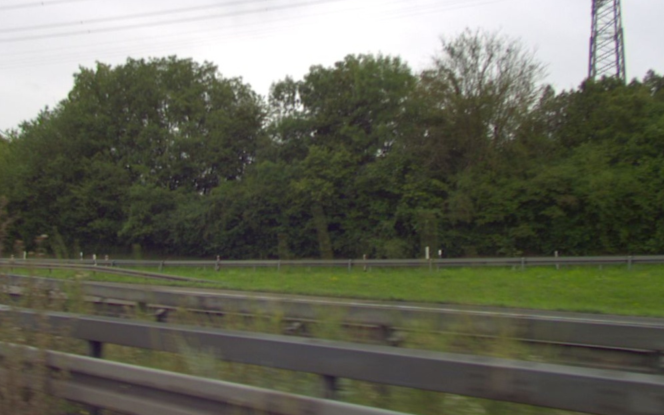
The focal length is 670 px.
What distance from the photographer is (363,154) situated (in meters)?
46.8

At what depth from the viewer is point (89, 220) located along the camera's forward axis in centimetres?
5451

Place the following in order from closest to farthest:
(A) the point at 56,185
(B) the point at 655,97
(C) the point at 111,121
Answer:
1. (B) the point at 655,97
2. (A) the point at 56,185
3. (C) the point at 111,121

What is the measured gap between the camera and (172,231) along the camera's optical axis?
50465mm

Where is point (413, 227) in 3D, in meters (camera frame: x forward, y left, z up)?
(44.48, -5.06, -1.27)

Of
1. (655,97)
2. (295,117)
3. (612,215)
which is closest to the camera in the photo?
(612,215)

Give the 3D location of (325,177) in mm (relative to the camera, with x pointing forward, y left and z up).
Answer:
(47165, 566, 1991)

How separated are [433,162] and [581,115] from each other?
368 inches

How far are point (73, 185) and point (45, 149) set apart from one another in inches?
157

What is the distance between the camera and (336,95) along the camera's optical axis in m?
51.1

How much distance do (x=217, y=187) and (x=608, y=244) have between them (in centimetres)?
2853

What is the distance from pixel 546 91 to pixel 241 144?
2283 cm

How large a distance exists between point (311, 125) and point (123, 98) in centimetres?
1951

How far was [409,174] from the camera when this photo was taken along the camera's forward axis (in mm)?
52086

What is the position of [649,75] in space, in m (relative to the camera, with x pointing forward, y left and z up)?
(45.20, -18.91, 7.78)

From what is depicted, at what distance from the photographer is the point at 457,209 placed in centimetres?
4154

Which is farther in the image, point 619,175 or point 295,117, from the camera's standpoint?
point 295,117

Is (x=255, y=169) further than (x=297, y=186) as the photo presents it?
Yes

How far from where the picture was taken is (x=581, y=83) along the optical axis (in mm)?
46278

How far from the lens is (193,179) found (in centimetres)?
5404

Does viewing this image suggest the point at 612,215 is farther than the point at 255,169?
No

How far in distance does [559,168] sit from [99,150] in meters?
36.5

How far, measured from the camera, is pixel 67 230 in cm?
5723
